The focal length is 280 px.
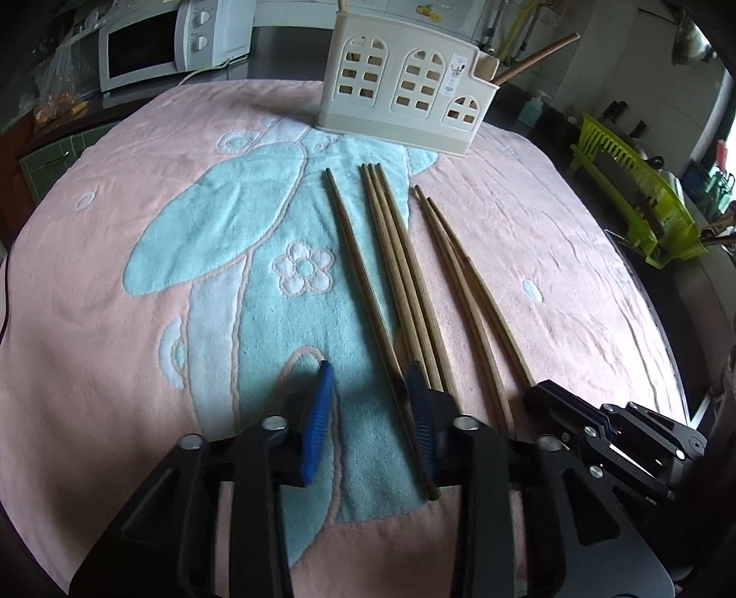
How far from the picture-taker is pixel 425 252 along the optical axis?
0.640 feet

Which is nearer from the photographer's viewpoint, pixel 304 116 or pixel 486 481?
pixel 486 481

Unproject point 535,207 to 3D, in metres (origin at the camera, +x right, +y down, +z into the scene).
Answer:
(0.200, -0.109, 0.291)

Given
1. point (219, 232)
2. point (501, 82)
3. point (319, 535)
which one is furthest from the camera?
point (501, 82)

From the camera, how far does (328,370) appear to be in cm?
12.1

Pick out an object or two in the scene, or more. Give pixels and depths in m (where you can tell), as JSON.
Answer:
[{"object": "white microwave", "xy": [158, 44]}, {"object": "pink towel", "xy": [528, 257], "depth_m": 0.224}, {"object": "lime-green dish rack", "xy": [639, 202]}]

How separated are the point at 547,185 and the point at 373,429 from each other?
0.436 m

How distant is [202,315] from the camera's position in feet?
0.426

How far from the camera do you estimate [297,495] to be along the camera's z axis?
3.78 inches

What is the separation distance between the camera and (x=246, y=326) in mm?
134

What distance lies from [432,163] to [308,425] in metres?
0.289

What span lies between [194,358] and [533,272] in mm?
251

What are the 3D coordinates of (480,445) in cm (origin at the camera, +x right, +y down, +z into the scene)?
(3.0, 4.1, 6.7)

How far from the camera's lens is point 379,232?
19.1 centimetres

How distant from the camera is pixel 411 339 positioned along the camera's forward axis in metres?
0.147

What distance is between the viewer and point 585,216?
343 millimetres

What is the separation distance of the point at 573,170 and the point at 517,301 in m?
0.735

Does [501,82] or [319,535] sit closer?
[319,535]
